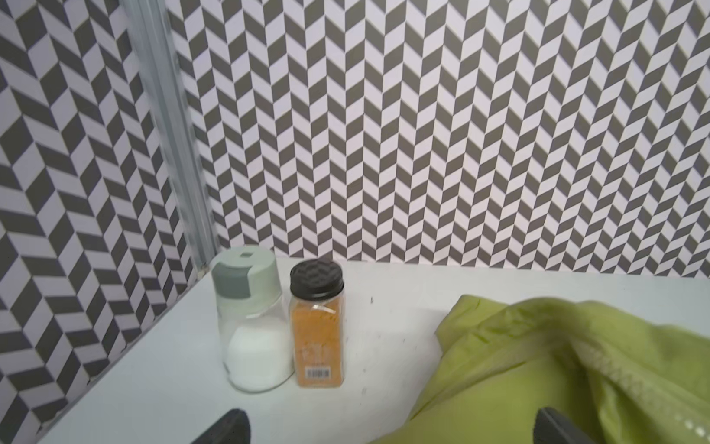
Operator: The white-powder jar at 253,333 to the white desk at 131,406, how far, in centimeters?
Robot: 13.6 centimeters
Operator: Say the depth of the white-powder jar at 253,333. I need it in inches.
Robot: 9.6 inches
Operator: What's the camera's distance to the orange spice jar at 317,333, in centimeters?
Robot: 24.5 centimeters
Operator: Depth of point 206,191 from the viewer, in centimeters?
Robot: 49.4 centimeters
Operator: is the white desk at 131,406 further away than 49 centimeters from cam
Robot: no
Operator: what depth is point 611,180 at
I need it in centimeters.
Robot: 42.0 centimeters
